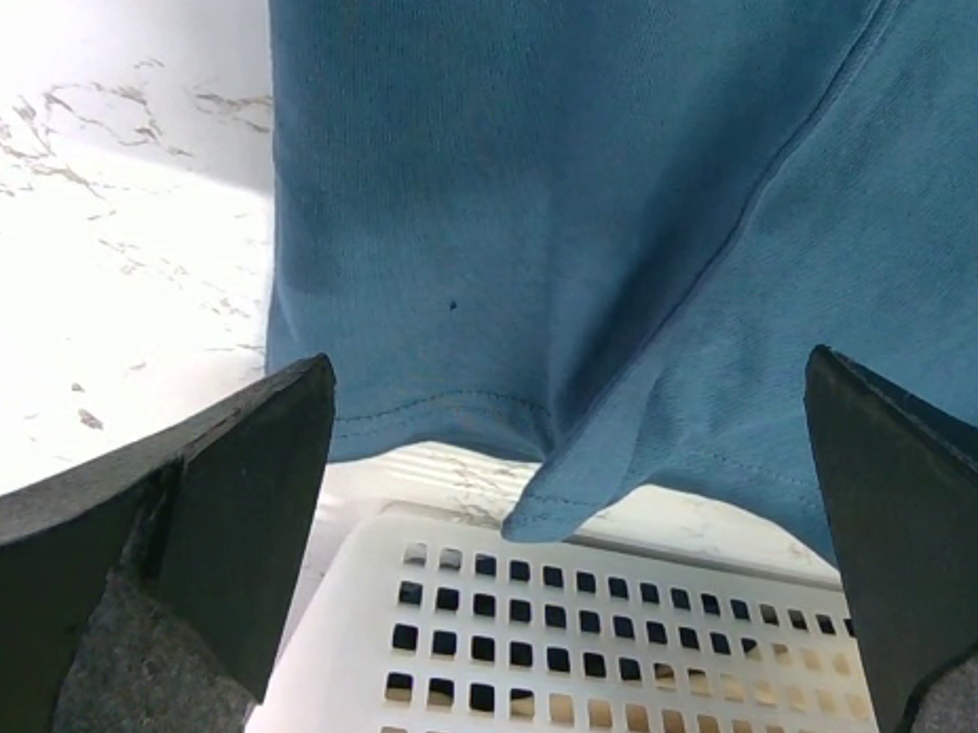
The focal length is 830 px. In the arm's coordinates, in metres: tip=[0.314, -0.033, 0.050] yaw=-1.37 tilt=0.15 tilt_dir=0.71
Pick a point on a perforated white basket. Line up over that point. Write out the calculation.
Perforated white basket: at (450, 645)
Spot straight below the gripper: (575, 266)
Gap right in the picture: about -0.031 m
Gap up in the picture: about -0.106 m
Picture right, in the arm's axes = (cos(yaw), sin(yaw)) = (cos(-1.37), sin(-1.37)) = (0.199, -0.980)
Picture up, in the arm's axes = (-sin(yaw), cos(yaw)) = (0.980, 0.199)
Move = gap right * picture right + gap up * picture up = -0.031 * (0.199, -0.980) + (-0.106) * (0.980, 0.199) = (-0.110, 0.009) m
Target = tip + move = (0.314, -0.033) + (-0.110, 0.009) = (0.204, -0.024) m
Length of the move = sqrt((-0.110)^2 + 0.009^2) = 0.110 m
Lined up before the move (within 0.02 m)? 0.110 >= 0.02, so no
